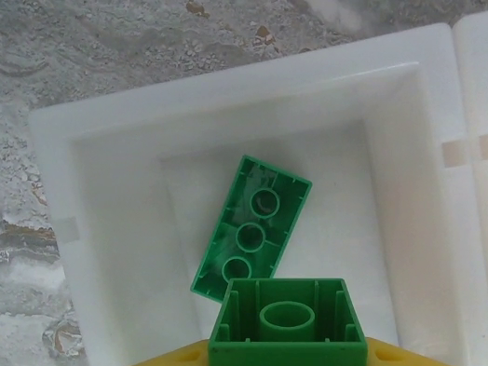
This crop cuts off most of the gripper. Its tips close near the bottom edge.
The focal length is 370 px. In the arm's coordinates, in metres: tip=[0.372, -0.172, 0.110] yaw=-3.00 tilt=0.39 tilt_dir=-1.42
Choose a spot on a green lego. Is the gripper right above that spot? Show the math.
Green lego: at (287, 348)
Where the gripper would land: (285, 361)
Error right in the picture ≈ 0.001 m
Error up in the picture ≈ 0.011 m
Picture right, in the arm's axes = (cos(yaw), sin(yaw)) = (cos(-3.00), sin(-3.00)) = (-0.990, -0.141)
Picture up, in the arm's axes = (-sin(yaw), cos(yaw)) = (0.141, -0.990)
Move = error right · picture right + error up · picture up = 0.001 · (-0.990, -0.141) + 0.011 · (0.141, -0.990) = (0.001, -0.011) m
Target = tip + move = (0.372, -0.172) + (0.001, -0.011) = (0.373, -0.183) m
Distance to move = √(0.001² + (-0.011)²) = 0.011 m
Lined up (within 0.02 m)? 0.011 < 0.02, so yes
